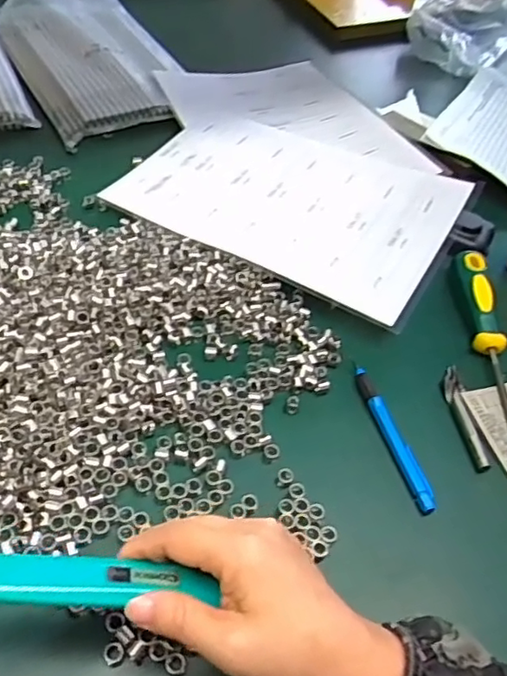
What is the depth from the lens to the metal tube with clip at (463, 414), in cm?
45.9
